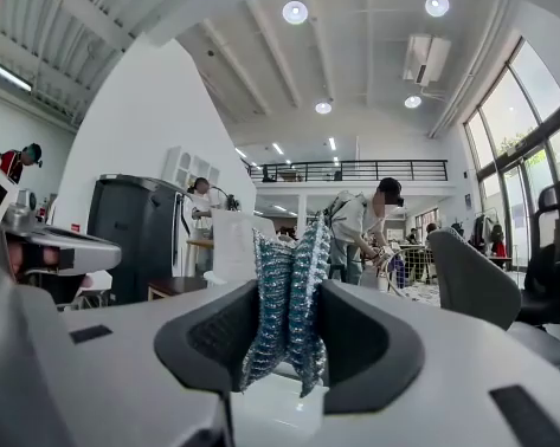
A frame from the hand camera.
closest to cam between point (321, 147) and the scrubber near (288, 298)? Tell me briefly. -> Going with the scrubber near (288, 298).
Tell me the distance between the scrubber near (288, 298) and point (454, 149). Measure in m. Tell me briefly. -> Approximately 6.24 m.
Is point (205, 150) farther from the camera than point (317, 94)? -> No.
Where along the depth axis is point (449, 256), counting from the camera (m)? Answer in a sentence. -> The camera is 0.39 m from point (449, 256).
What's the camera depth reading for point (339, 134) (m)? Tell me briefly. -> About 5.28 m from the camera.
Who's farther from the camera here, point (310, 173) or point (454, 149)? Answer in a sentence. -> The farther one is point (310, 173).
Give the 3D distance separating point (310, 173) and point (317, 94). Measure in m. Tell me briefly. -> Best guess: 2.90 m.
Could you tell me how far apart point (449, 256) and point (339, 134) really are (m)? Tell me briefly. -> ~5.96 m
